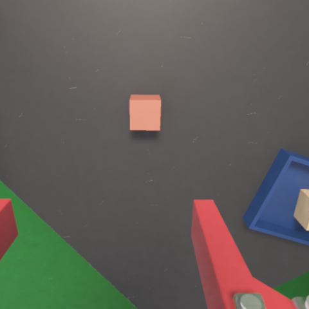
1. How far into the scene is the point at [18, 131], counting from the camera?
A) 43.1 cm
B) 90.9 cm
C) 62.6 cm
A) 43.1 cm
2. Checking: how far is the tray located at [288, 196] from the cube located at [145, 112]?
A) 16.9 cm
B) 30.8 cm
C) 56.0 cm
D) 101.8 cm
B) 30.8 cm
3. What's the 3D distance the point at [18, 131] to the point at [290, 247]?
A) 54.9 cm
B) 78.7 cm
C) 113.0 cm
A) 54.9 cm
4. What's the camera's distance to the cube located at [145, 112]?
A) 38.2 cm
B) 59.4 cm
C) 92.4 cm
A) 38.2 cm
